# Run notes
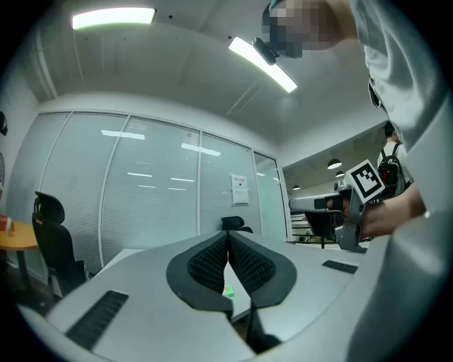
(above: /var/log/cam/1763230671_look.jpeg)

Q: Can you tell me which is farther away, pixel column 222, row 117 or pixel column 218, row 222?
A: Pixel column 222, row 117
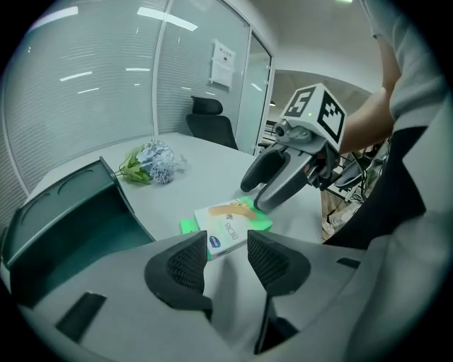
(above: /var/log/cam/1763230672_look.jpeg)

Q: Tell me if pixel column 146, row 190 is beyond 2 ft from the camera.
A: Nope
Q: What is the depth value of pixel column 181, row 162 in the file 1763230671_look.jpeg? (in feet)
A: About 4.5 ft
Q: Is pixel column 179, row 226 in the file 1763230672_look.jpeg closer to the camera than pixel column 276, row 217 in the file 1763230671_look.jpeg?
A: Yep
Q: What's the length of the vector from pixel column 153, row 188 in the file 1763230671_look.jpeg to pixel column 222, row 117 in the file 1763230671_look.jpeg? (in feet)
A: About 6.2 ft
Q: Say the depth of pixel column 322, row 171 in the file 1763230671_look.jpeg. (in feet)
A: About 15.5 ft
